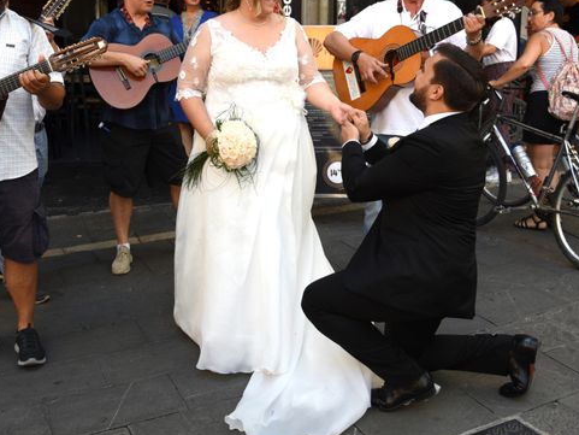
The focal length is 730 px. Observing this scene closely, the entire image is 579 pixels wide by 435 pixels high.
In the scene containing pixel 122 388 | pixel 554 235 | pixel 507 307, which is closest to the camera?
pixel 122 388

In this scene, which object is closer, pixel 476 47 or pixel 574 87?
pixel 476 47

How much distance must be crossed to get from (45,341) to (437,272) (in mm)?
2244

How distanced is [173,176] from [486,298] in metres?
2.12

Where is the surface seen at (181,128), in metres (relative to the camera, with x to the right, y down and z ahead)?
(-0.86, -0.71, 5.79)

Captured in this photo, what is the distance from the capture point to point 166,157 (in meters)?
5.16

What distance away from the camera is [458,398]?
130 inches

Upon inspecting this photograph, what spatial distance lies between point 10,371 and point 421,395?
201 centimetres

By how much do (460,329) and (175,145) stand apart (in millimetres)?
2377

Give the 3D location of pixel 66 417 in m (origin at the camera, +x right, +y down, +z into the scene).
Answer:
(-0.97, 0.87, 3.21)

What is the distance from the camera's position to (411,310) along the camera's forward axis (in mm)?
2971

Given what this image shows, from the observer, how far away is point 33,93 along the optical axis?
11.0ft

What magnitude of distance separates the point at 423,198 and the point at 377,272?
35cm

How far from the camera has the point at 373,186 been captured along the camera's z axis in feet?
9.55

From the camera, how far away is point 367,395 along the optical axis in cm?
323

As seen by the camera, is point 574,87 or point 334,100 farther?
point 574,87

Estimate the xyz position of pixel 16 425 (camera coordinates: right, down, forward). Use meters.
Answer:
(-1.17, 0.89, 3.16)

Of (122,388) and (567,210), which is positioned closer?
(122,388)

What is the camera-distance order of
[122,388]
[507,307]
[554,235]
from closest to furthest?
[122,388], [507,307], [554,235]

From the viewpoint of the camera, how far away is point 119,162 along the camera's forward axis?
500cm

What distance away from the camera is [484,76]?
2942 millimetres

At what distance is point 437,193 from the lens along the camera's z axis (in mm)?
2901

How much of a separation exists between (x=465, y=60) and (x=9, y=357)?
2691 mm
